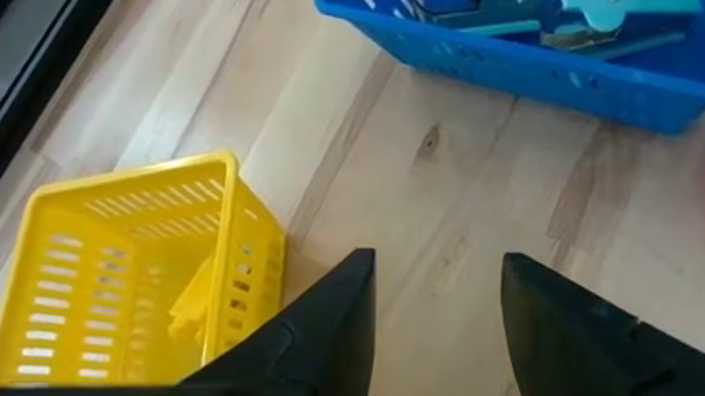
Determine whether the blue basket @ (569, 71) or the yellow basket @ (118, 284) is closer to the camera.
the blue basket

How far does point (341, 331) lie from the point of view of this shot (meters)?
0.073m

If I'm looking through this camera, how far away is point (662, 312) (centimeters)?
17.8cm

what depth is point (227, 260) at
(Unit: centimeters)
20.2cm

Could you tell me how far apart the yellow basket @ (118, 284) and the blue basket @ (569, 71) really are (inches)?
9.0in

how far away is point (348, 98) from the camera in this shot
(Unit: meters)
0.270m

